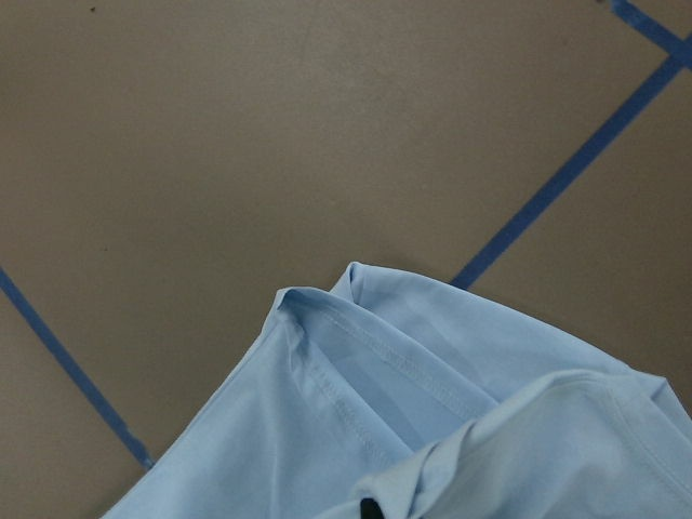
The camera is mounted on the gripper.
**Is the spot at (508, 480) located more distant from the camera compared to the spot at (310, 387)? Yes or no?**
no

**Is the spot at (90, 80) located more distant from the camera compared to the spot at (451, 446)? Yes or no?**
yes

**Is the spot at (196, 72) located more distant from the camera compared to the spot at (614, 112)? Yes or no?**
yes

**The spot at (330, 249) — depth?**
The depth is 30.4 centimeters.

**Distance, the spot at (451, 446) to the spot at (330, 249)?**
Roughly 13.9 centimeters.

